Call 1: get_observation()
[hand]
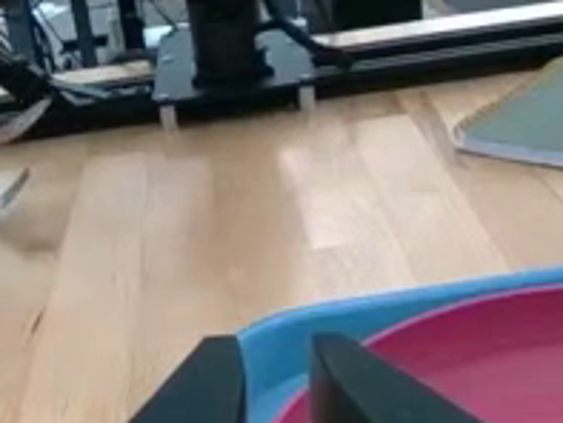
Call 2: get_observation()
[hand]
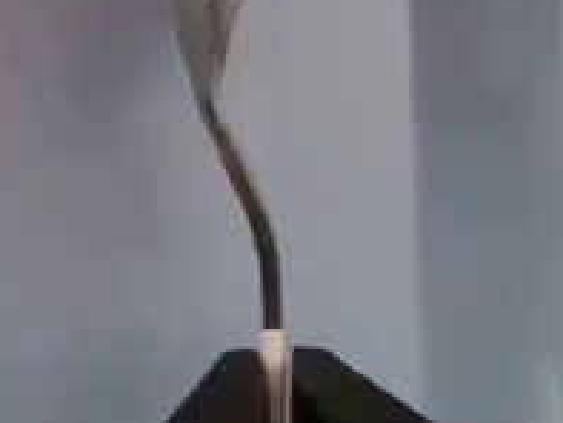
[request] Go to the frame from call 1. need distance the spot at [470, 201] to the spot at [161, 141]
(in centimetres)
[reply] ~25.5 centimetres
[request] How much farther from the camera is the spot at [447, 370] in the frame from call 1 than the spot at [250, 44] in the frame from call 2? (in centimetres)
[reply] 22.3 centimetres
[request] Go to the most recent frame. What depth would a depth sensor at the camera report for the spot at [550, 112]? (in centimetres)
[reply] ~14.6 centimetres
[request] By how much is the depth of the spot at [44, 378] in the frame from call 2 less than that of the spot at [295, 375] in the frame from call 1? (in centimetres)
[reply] 27.4 centimetres
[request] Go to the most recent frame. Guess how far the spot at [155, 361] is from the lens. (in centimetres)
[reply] ~12.7 centimetres
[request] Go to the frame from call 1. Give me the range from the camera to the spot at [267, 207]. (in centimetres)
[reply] ~56.8 centimetres
